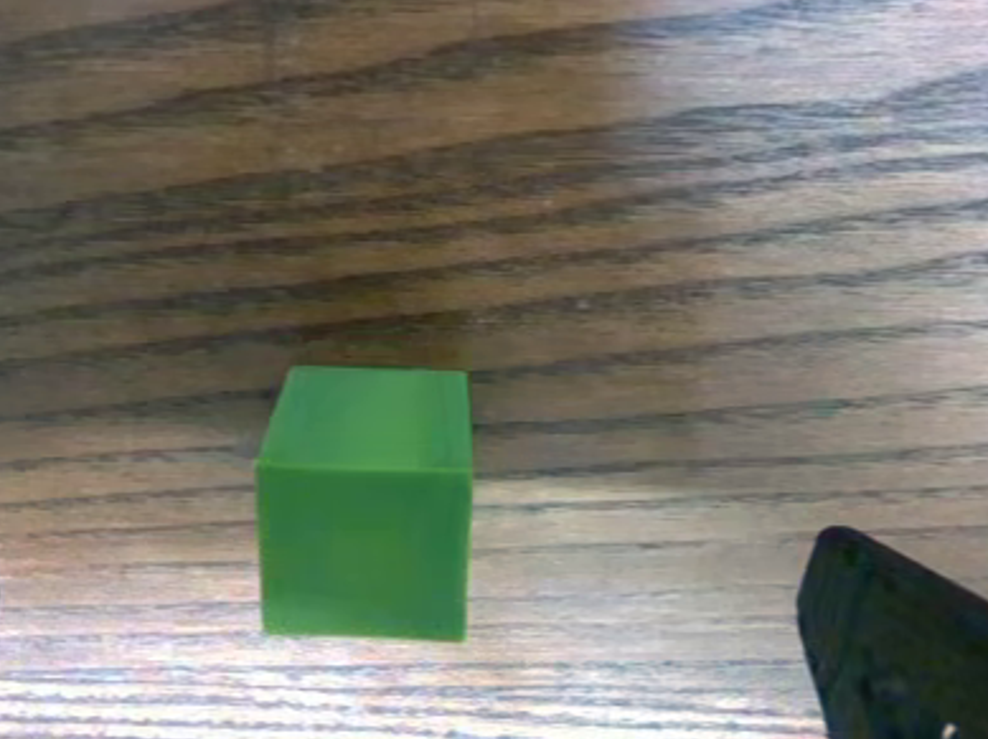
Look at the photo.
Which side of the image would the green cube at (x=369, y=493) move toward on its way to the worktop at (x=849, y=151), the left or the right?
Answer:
right
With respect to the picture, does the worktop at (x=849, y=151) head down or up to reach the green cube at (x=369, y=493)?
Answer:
down
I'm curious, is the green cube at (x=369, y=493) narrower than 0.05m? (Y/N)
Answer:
Y
